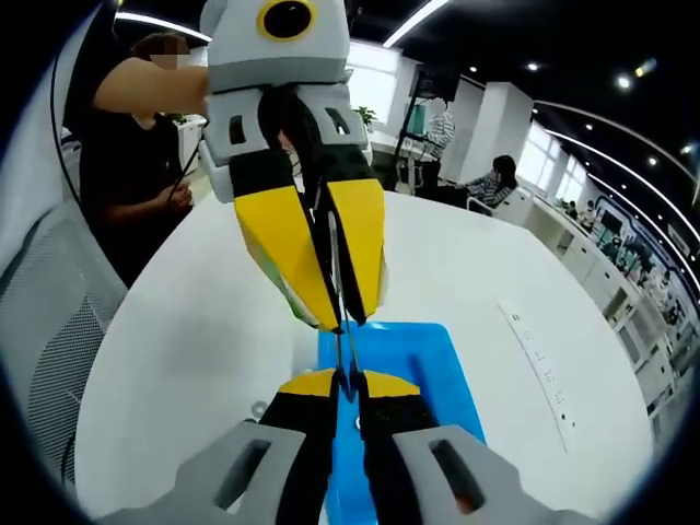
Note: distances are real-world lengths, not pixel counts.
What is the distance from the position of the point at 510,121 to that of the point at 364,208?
4468mm

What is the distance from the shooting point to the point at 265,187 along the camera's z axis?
0.07 metres

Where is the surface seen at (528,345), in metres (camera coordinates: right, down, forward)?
(0.281, 0.124, 0.271)

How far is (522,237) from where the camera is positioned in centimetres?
68.4

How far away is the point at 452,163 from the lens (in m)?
3.91

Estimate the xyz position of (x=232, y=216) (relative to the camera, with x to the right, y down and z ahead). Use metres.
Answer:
(-0.223, -0.095, 0.386)

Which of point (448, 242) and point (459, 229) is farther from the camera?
point (459, 229)

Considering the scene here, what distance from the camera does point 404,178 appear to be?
87.77 inches

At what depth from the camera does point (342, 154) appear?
3.30 inches

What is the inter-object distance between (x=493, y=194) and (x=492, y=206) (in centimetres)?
11.1

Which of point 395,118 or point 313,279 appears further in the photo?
point 395,118

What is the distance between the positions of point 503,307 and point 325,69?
40.9 cm

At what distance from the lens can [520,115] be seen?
2549 mm

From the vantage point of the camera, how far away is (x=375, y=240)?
74mm

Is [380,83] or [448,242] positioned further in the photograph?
[380,83]

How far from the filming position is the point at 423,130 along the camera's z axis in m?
1.44
